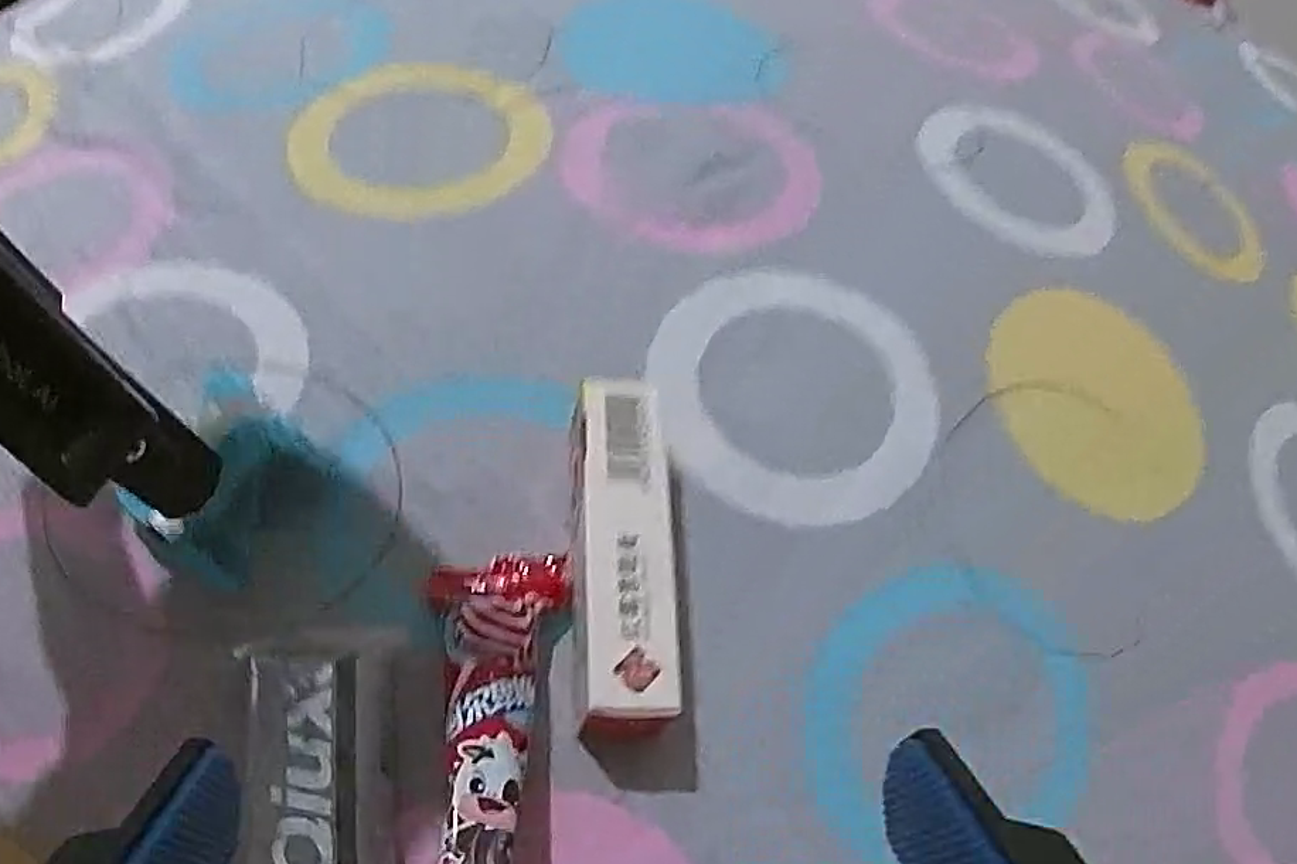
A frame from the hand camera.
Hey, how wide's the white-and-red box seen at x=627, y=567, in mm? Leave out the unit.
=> 27
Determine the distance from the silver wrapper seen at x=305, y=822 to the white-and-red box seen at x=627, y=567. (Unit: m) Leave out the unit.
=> 0.109
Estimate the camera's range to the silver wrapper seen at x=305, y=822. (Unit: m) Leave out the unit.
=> 0.209
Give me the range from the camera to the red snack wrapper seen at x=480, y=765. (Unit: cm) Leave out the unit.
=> 20.2
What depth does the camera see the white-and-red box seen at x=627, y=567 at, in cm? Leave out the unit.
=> 23.0
